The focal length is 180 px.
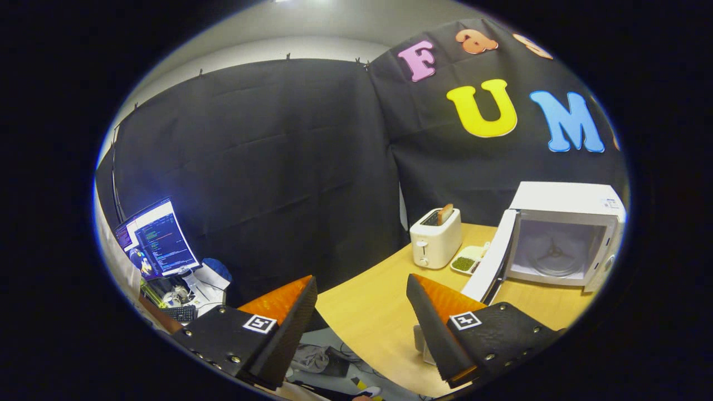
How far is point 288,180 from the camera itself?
2.455 ft

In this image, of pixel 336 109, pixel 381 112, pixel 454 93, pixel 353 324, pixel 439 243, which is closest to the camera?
pixel 353 324

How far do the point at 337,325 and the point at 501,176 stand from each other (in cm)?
87.5

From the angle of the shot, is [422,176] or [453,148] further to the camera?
[422,176]

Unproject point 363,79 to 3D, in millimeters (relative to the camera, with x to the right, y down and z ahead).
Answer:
(15, -930, 883)

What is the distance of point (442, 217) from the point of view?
53.5cm

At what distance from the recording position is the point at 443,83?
64.0 cm

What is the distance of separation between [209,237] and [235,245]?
0.136 meters

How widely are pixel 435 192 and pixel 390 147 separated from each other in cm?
41.1

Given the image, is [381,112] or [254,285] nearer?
[254,285]

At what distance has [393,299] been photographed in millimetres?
454

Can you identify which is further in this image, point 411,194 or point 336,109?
point 411,194

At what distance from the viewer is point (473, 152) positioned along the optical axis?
0.686 m

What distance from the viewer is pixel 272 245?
732 millimetres

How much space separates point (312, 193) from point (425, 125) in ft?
2.336

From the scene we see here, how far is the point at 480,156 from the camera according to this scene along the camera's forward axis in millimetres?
664

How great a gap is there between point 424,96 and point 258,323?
110.6cm

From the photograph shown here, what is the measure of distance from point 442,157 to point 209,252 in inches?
48.42

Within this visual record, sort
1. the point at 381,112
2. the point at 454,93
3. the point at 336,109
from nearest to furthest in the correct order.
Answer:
1. the point at 454,93
2. the point at 336,109
3. the point at 381,112

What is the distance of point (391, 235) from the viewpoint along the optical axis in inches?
41.91

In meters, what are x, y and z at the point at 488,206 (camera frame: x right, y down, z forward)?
(0.589, -0.004, 0.699)

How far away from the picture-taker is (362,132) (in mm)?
918

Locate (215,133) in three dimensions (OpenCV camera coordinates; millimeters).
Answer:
(-645, -377, 542)
